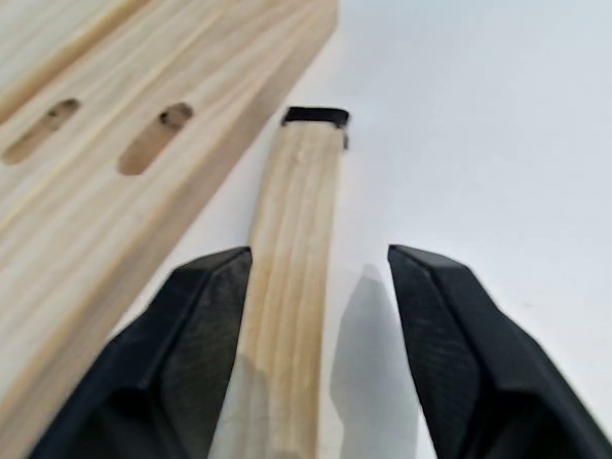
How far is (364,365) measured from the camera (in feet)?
0.315

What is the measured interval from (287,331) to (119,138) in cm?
9.2

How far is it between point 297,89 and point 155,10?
0.072 meters

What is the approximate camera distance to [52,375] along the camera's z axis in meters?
0.087

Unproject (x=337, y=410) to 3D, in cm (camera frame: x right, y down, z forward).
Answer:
(0.9, 5.4, 9.0)

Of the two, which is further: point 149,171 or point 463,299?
point 149,171

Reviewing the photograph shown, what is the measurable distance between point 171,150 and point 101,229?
0.036 metres

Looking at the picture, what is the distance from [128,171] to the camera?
0.356ft

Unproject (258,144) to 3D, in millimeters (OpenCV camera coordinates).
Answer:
(-22, -39, 145)

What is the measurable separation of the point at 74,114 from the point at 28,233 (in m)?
0.051

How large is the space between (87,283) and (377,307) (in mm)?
89

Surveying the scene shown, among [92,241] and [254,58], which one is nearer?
[92,241]

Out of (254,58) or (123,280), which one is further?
(254,58)

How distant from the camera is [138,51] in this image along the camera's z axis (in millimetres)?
136

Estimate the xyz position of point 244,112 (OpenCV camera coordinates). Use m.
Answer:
(-0.024, -0.045, 0.124)

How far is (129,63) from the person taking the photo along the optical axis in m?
0.133

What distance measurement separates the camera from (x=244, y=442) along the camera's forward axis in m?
0.077

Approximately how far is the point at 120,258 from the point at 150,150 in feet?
0.135

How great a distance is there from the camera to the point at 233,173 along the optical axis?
139 mm

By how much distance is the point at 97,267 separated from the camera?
0.092 metres

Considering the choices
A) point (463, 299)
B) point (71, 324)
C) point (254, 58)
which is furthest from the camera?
point (254, 58)

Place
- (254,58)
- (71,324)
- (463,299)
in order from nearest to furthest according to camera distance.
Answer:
(463,299) < (71,324) < (254,58)

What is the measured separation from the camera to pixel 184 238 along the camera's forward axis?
0.409 feet
